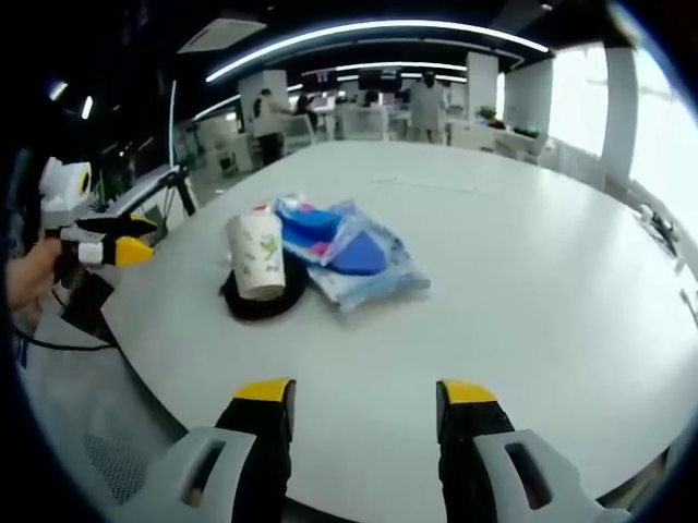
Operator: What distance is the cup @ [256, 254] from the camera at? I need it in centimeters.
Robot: 21 cm
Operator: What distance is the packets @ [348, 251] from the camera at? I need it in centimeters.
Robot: 29 cm
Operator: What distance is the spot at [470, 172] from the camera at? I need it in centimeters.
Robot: 58 cm
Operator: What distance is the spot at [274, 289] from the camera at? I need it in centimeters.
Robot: 23 cm
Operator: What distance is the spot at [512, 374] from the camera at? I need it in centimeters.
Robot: 16 cm
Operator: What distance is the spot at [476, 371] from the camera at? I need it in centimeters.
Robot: 17 cm
